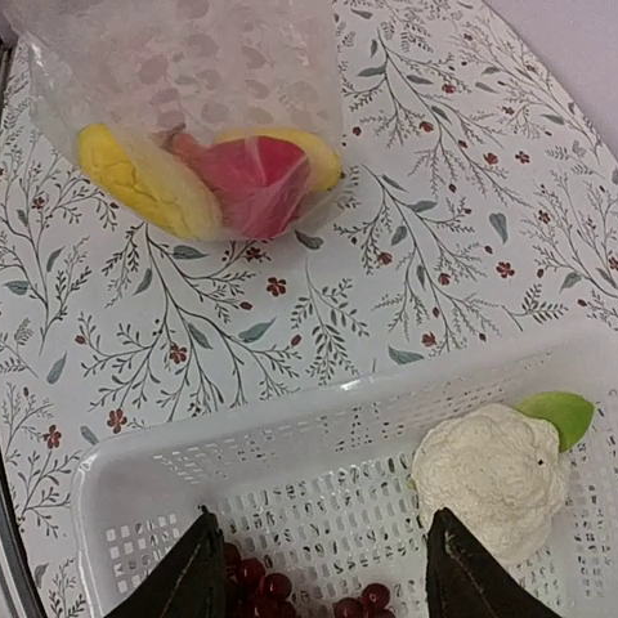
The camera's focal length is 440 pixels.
[request] Does the floral cloth at column 489, row 222 need to move down or up in the image so that it reaches the white cauliflower?
1. down
2. up
[reply] 1
[request] Would carrying the floral cloth at column 489, row 222 to the white cauliflower move it farther from the camera or closer to the camera?
1. farther
2. closer
[reply] 2
[request] Choose right or left: which side of the floral cloth at column 489, row 222 is the gripper on in the image?
1. right
2. left
[reply] 2
[request] Should the robot shift its gripper right or left to close the space between the gripper and the white cauliflower?
1. left
2. right
[reply] 2
